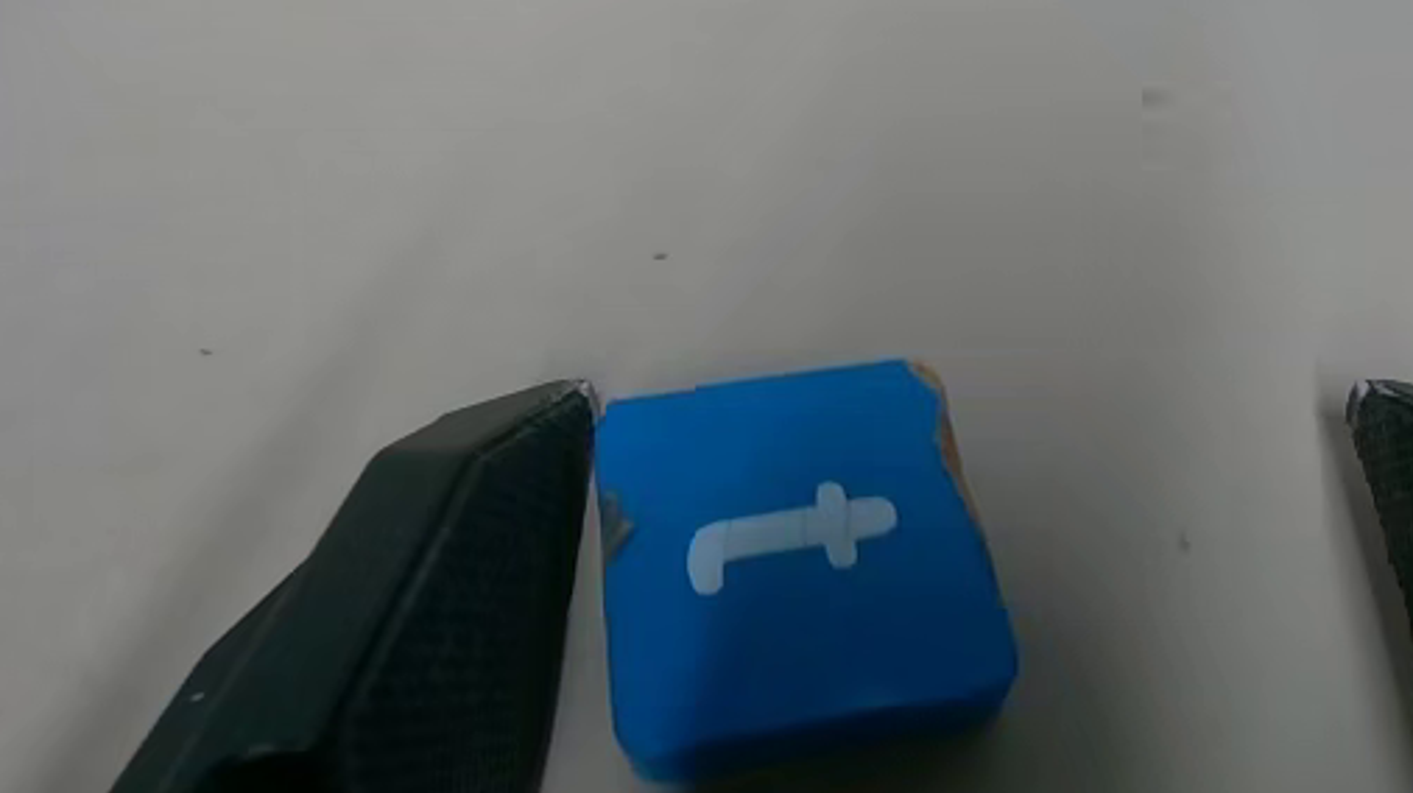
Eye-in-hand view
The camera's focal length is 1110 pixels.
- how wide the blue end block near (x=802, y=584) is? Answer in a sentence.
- A grasp on the blue end block near (x=802, y=584) requires a jaw opening of about 2.9 cm.
